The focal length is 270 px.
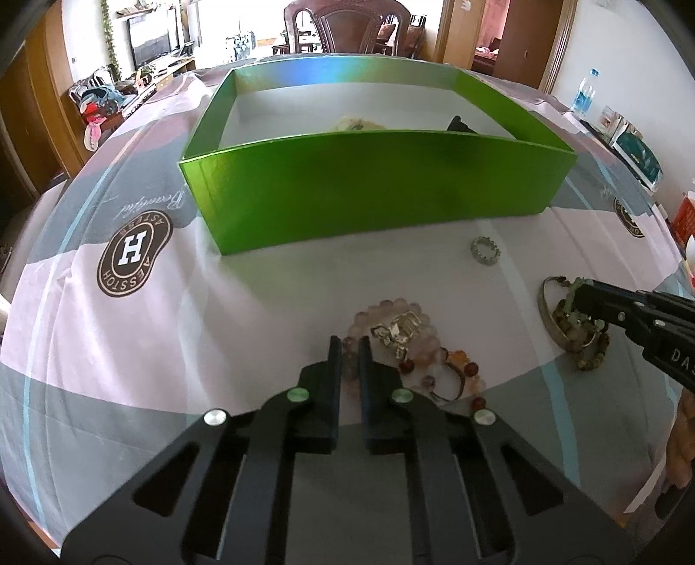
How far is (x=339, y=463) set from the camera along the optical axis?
0.100 m

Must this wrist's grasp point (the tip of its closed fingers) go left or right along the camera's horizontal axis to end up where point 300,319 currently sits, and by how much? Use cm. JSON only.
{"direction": "left", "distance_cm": 2.5}

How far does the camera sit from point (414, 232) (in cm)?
17.7

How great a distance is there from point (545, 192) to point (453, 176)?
11.0cm

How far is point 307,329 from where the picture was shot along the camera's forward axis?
0.136m

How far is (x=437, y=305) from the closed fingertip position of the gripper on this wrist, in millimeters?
57

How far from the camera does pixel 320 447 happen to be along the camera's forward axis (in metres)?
0.066

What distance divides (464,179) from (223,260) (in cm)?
15.9

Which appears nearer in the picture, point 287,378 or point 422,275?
point 287,378

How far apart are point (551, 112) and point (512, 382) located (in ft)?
2.399

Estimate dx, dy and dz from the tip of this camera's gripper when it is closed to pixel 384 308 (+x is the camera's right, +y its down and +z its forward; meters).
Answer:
(0.019, -0.017, 0.012)

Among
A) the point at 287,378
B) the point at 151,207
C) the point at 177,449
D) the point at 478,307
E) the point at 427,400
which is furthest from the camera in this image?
the point at 151,207

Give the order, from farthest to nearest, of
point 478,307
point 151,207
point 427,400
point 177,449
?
point 151,207 > point 478,307 > point 427,400 > point 177,449

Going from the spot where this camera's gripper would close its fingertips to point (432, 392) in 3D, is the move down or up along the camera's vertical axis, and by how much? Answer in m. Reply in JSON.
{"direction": "down", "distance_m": 0.023}

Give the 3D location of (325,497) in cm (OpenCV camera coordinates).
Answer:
(-1.0, 10.1, 9.0)

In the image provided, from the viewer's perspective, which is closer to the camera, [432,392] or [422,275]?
[432,392]

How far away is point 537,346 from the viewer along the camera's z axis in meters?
0.135

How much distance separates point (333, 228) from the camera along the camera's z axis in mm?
163

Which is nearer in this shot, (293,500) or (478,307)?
(293,500)

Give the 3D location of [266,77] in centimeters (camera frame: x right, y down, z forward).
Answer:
(-8.8, -21.3, 22.0)

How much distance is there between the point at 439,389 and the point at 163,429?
14.7 centimetres

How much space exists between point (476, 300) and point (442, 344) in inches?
1.54

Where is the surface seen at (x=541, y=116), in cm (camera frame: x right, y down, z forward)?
(39.4, -32.4, 36.3)

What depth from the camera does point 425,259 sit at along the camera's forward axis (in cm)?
16.5

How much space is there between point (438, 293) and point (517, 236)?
99 millimetres

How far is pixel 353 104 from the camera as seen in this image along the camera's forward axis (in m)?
0.270

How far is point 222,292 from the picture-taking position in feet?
0.471
